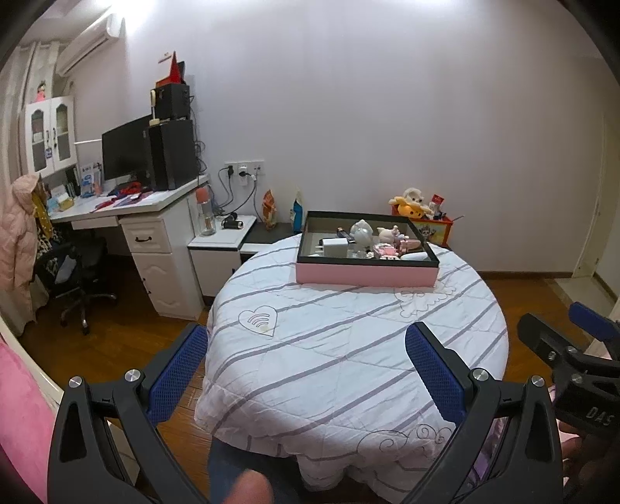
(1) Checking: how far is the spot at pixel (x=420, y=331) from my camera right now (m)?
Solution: 0.094 meters.
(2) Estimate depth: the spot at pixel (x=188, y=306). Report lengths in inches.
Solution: 48.4 inches.
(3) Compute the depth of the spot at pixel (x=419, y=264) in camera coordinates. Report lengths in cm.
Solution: 41.9 centimeters.
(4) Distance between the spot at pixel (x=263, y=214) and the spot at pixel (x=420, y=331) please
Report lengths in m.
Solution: 1.449 meters.
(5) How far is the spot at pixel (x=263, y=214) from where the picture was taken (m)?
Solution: 1.480 meters.
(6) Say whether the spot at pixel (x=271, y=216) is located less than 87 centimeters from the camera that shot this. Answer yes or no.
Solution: No.
